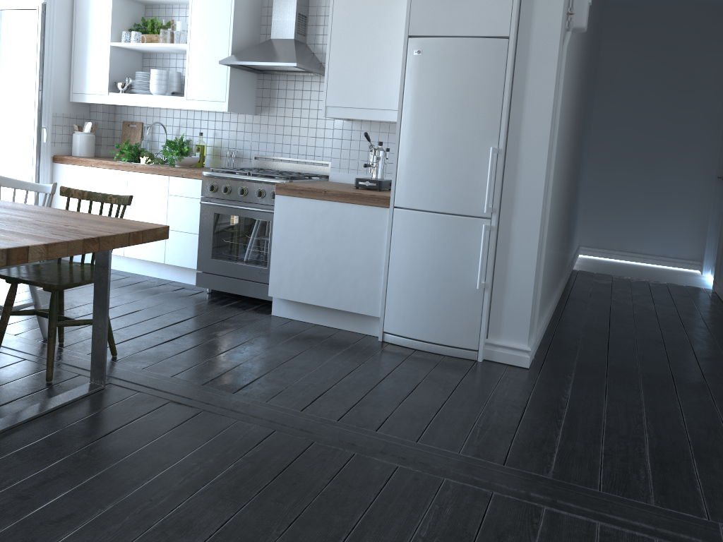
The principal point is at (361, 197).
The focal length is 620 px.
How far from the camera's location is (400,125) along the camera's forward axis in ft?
11.9

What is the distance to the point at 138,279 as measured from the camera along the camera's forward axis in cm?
479

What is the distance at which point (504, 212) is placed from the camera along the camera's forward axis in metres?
3.49

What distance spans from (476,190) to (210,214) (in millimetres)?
1956

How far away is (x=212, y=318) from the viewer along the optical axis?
155 inches

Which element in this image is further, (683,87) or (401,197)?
(683,87)

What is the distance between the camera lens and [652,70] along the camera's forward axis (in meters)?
7.51

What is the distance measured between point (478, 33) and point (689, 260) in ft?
17.8

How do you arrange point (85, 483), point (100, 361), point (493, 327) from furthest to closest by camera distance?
point (493, 327) > point (100, 361) > point (85, 483)

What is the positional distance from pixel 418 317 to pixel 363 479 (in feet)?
4.93

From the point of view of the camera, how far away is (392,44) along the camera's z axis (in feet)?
13.0

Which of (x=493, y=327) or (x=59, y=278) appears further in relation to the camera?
(x=493, y=327)

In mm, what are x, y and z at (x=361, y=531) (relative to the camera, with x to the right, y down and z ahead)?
(-1, 1013, 1884)

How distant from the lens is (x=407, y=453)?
7.79 ft

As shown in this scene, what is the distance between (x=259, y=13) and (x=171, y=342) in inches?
106

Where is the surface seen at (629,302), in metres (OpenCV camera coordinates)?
(2.31, 0.91, 5.37)

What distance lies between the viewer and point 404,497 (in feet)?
6.85

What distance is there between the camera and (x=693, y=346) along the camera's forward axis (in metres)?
4.18

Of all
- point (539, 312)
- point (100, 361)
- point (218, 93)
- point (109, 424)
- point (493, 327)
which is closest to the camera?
point (109, 424)

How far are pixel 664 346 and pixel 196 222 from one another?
3.37 metres

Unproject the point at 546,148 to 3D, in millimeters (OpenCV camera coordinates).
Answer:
(1010, -264, 3390)

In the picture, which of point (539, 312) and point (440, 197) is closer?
point (440, 197)

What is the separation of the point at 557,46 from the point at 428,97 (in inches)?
29.2
